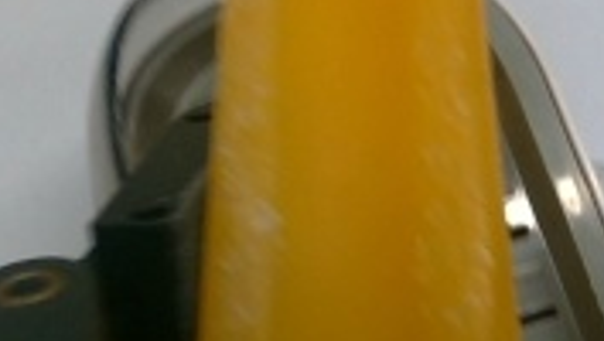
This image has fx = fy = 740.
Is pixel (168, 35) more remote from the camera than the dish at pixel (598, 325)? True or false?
True.
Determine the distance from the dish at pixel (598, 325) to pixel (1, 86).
148 millimetres.
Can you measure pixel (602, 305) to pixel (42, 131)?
134 millimetres.
